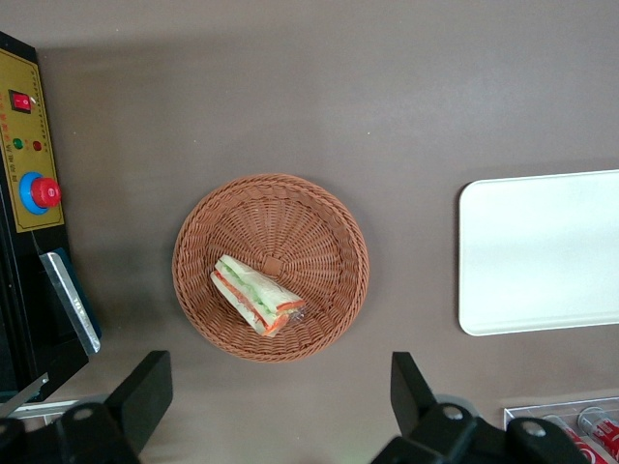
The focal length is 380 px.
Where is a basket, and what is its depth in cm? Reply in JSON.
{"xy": [278, 222], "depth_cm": 58.4}
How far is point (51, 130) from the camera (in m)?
0.56
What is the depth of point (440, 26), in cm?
55.1
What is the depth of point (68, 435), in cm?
9.5
